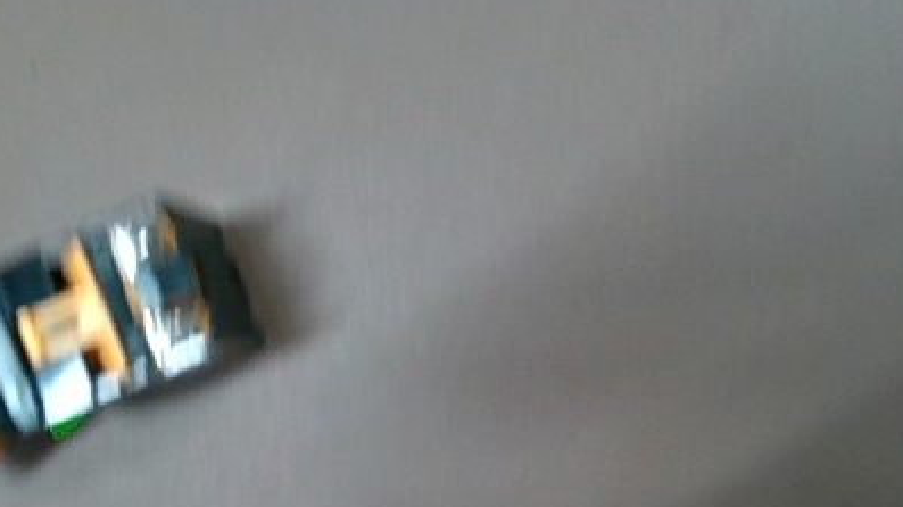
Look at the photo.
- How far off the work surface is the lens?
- The lens's height over the work surface is 0.180 m.
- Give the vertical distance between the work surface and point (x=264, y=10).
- Point (x=264, y=10) is 0.000 m above the work surface.
